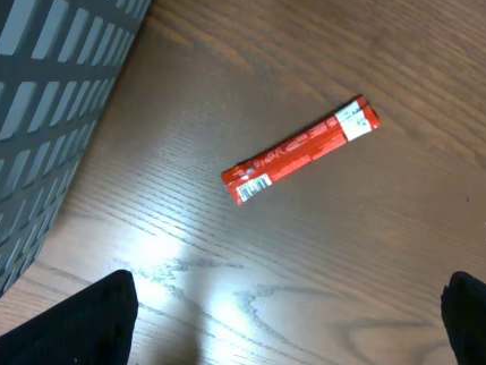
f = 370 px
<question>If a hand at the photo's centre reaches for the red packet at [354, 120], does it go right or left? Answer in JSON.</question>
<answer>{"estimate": "right"}</answer>
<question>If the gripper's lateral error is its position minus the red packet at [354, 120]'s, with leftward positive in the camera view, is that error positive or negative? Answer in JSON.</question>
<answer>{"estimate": "positive"}</answer>
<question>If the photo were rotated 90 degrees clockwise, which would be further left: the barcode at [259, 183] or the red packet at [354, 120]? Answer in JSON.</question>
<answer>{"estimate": "the barcode"}</answer>
